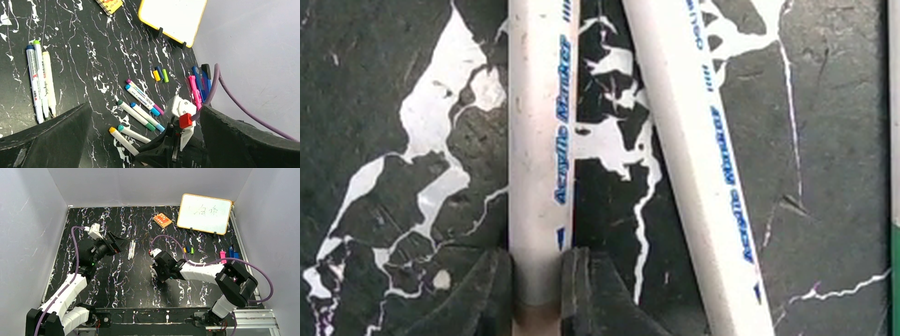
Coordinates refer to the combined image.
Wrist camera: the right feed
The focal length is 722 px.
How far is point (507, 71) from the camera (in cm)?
14.0
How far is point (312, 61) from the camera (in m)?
0.143
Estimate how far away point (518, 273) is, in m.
0.142
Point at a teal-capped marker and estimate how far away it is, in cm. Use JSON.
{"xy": [690, 139], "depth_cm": 13.3}
